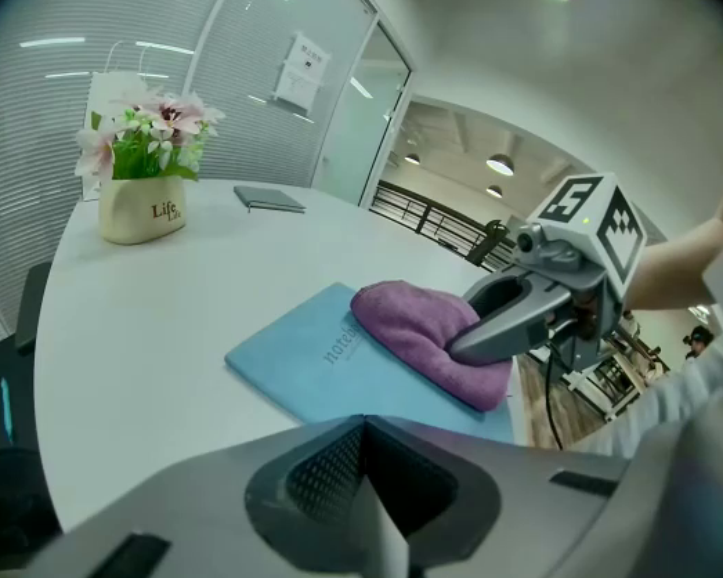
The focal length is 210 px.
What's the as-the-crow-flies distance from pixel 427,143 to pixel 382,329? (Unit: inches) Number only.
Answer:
194.2
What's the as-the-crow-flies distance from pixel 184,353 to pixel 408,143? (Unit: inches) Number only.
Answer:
202.6
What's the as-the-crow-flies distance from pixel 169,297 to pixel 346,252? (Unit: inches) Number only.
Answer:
10.9
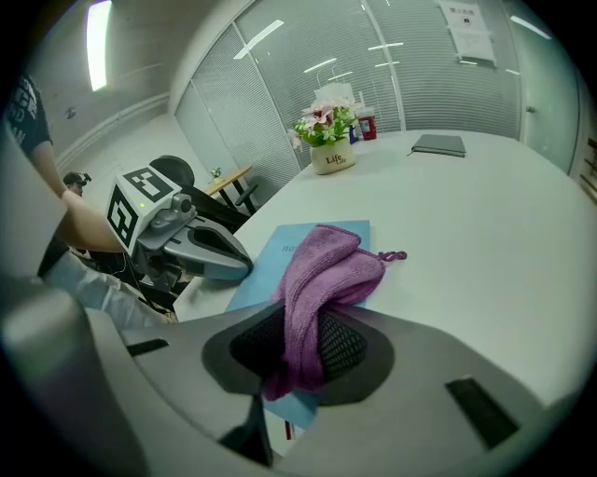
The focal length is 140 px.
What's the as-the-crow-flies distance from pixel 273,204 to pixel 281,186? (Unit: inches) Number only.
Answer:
69.0
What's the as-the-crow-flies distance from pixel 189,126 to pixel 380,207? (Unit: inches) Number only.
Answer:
137.3
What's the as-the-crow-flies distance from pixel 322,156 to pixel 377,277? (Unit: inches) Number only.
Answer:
13.7
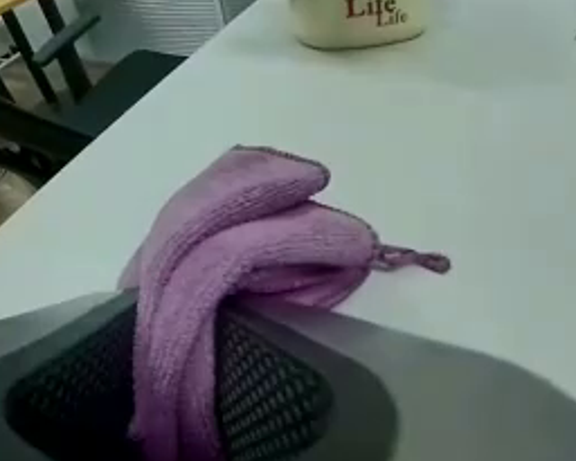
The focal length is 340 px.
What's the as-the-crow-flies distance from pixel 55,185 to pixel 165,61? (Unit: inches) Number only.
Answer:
33.4
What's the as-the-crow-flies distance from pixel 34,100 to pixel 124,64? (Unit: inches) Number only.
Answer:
60.8
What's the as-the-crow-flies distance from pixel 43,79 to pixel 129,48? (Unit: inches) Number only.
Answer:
23.8
